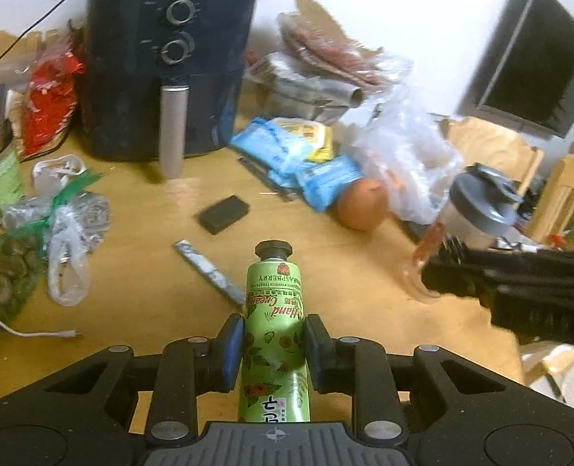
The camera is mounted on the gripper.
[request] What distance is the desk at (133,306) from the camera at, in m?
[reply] The desk at (133,306) sits about 0.358 metres away.
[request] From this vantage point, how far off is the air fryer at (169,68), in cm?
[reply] 42.2 centimetres.
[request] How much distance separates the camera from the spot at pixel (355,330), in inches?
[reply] The depth is 16.3 inches.
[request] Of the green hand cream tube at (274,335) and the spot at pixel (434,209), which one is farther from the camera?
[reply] The farther one is the spot at pixel (434,209).
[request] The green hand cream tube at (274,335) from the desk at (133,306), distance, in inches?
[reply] Close to 10.9 inches.
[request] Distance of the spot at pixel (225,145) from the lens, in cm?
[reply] The camera is 59.6 centimetres from the spot at pixel (225,145).
